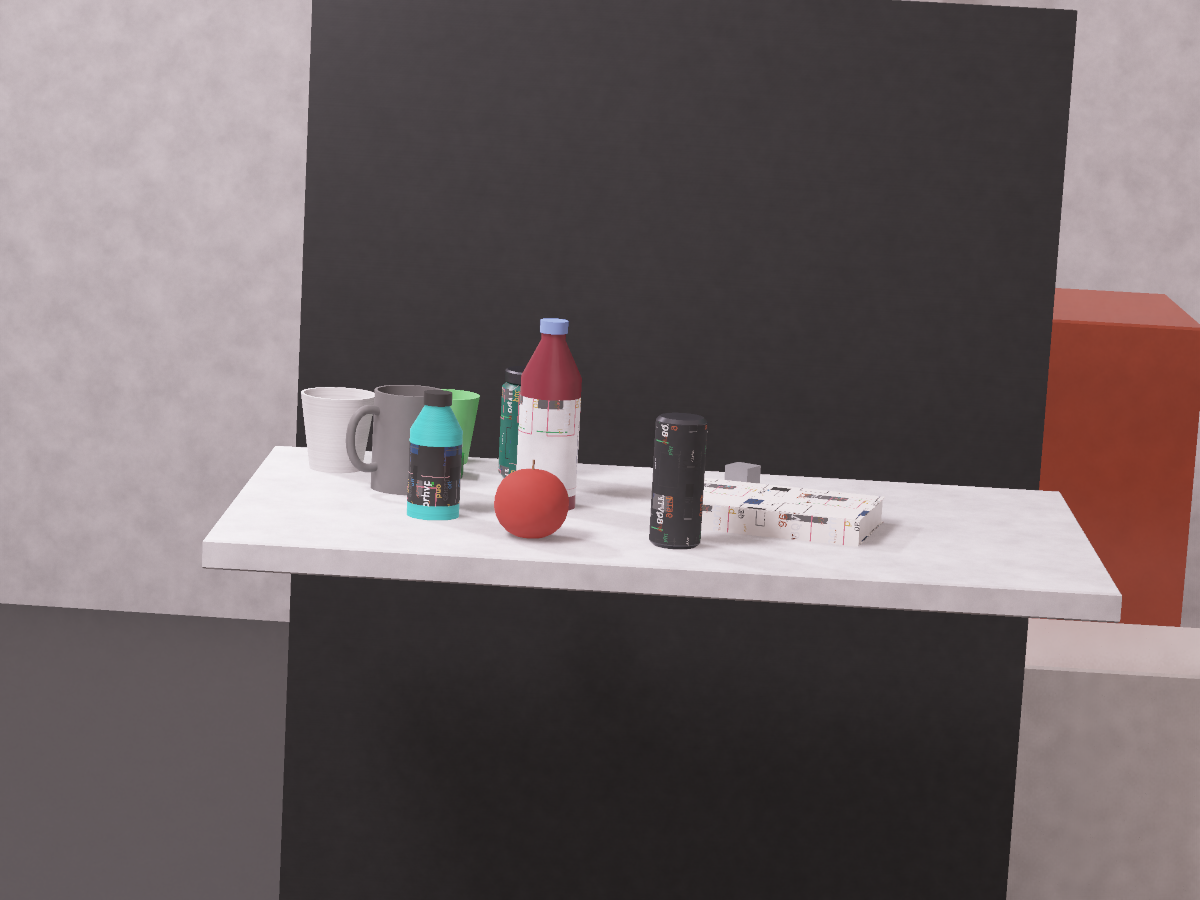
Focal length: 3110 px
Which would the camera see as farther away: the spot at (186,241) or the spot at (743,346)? the spot at (186,241)
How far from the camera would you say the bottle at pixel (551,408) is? around 10.9 feet
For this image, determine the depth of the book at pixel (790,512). around 10.7 feet
